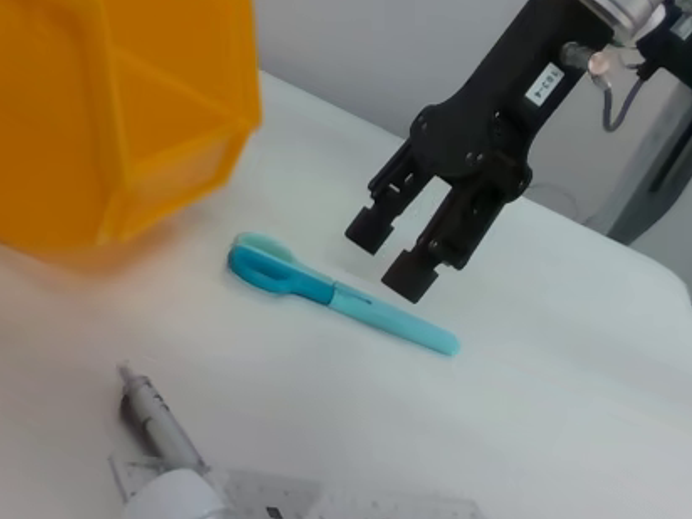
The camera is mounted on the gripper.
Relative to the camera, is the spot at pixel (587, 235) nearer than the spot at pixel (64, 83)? No
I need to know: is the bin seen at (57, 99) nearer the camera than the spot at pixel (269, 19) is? Yes
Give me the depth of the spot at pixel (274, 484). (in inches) 13.7 in
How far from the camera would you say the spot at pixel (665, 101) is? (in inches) 84.3 in
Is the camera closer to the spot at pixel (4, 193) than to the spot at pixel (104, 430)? No
